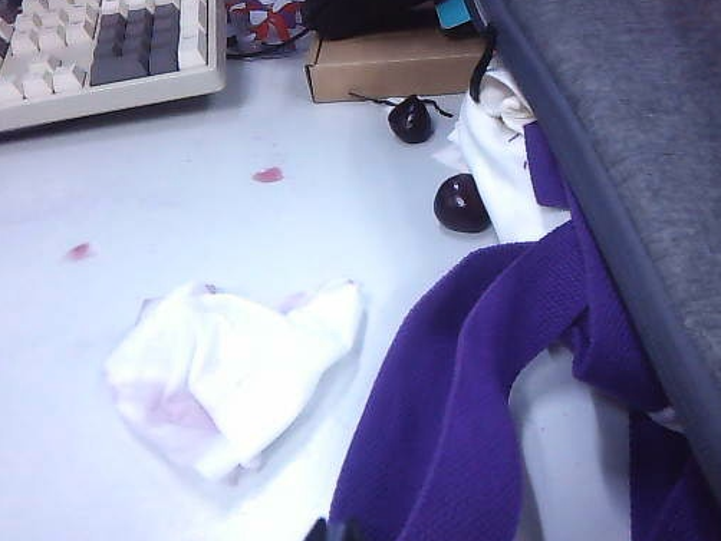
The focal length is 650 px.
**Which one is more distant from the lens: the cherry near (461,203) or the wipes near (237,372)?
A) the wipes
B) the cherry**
B

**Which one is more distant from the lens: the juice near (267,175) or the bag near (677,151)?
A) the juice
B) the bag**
A

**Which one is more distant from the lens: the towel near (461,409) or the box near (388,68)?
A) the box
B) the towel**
A

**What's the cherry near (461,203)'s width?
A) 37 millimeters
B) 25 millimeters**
B

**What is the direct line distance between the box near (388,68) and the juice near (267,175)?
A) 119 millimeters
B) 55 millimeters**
A

